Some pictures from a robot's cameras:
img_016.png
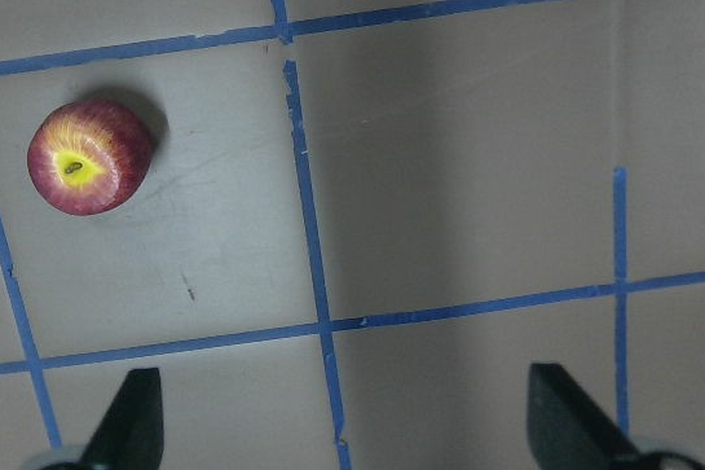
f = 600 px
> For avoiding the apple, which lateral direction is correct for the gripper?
Right
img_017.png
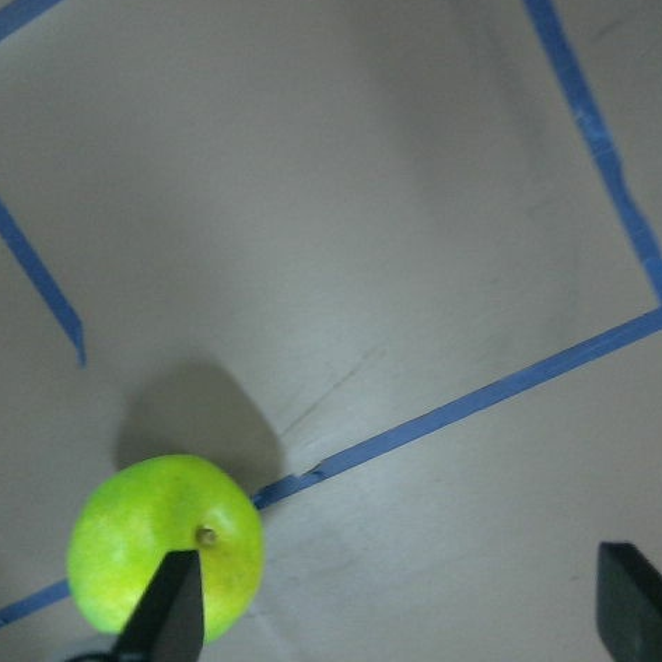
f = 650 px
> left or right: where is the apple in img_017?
Left
